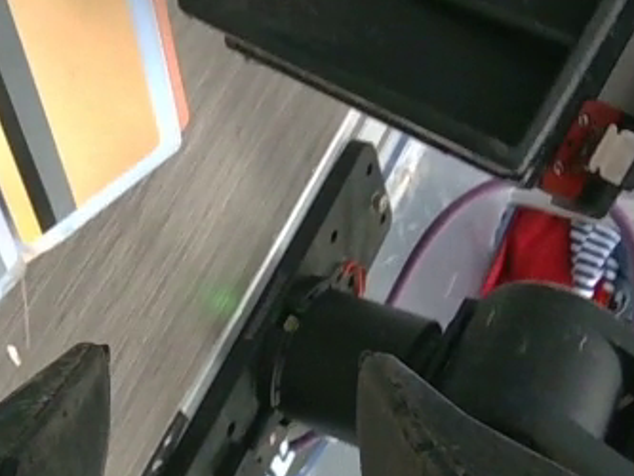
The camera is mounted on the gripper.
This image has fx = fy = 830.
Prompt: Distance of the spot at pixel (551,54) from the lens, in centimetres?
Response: about 15.1 cm

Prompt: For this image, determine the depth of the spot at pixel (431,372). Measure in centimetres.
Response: about 32.5 cm

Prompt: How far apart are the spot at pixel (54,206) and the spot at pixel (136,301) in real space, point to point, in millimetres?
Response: about 70 mm

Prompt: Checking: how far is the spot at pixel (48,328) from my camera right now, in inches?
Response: about 9.3 in

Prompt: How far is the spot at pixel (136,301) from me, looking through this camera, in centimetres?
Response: about 27.1 cm

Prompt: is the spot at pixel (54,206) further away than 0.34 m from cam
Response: no

